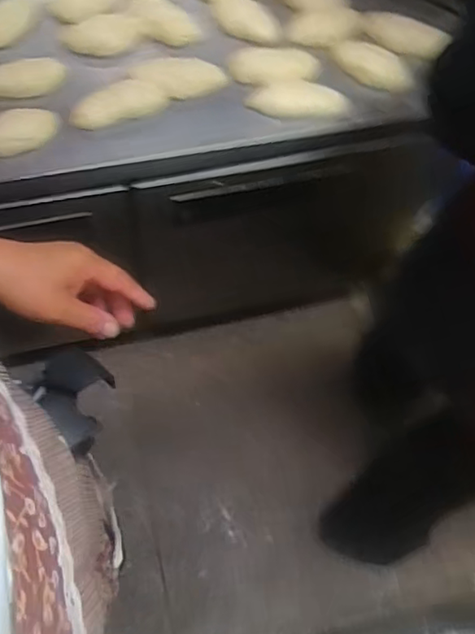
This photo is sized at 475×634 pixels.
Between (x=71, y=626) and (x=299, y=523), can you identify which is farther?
(x=299, y=523)

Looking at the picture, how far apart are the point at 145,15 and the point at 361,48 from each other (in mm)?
315

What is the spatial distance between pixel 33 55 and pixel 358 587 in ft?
3.835

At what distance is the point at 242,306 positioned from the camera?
138.9 cm

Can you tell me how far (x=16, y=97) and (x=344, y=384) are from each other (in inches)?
36.27

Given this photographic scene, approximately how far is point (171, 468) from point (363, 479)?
0.430 metres

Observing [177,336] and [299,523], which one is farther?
[177,336]

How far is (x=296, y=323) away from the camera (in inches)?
59.16

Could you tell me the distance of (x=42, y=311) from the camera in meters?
0.463

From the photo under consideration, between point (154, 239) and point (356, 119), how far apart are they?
36.5cm

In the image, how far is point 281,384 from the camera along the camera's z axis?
1423mm

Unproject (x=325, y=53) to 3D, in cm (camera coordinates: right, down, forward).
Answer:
(12.5, -37.4, 85.5)

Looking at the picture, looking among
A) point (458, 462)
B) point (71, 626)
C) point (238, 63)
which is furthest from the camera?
point (458, 462)

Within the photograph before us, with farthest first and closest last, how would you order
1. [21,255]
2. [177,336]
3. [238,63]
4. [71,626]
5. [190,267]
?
[177,336] → [190,267] → [238,63] → [21,255] → [71,626]

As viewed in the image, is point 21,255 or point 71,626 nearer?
point 71,626

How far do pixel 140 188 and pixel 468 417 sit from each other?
839mm

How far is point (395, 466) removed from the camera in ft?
4.376

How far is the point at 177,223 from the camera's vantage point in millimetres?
966

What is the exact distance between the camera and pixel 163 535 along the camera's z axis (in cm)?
136.2

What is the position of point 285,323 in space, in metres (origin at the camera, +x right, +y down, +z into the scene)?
(0.117, 0.015, 1.517)

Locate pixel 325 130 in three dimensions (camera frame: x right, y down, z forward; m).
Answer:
(0.124, -0.264, 0.855)

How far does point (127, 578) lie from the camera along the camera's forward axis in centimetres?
132.8

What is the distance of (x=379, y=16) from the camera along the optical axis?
876mm
